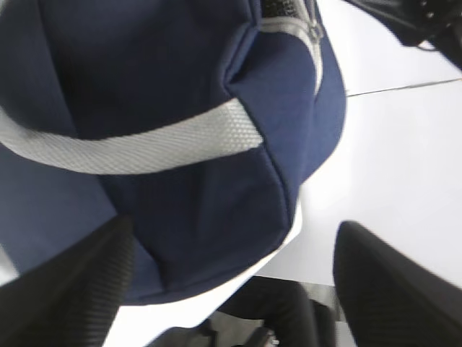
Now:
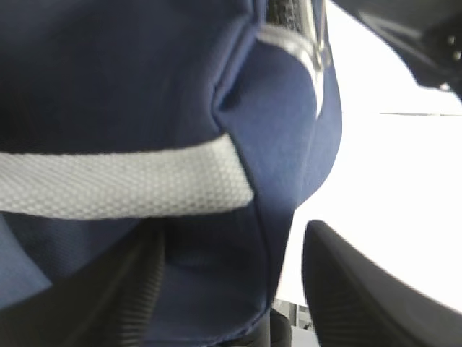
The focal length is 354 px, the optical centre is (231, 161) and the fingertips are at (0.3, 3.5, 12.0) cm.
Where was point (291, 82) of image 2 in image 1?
[291, 55]
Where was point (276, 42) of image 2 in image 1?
[277, 29]
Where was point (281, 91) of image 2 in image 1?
[282, 63]
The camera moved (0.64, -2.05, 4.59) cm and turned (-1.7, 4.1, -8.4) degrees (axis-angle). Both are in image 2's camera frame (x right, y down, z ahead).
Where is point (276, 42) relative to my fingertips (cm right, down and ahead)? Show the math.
Same point in image 1: (277, 29)
Lens distortion: small, but the shift is too small to rely on once the turn is undone
Depth by eye ≈ 10.4 cm
Right of the camera = (x - centre x) · depth / focal length = (276 - 231) · 10.4 / 354 = 1.3 cm
Down from the camera = (y - centre y) · depth / focal length = (42 - 161) · 10.4 / 354 = -3.5 cm
Offset = (right, down, depth) - fingertips = (1.3, -3.5, 10.4) - (0.3, 3.5, 12.0) = (1.0, -7.0, -1.6) cm
Would closing now pinch that exact spot? no
